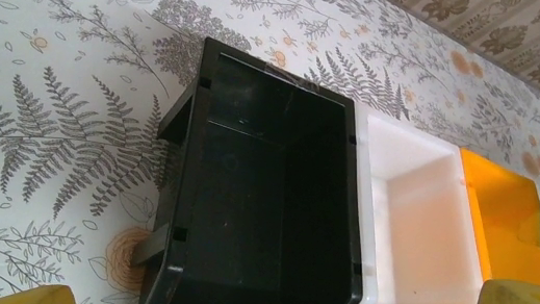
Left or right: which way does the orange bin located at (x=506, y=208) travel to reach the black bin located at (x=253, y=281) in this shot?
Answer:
Left.
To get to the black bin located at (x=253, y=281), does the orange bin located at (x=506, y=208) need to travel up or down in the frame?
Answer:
Down.
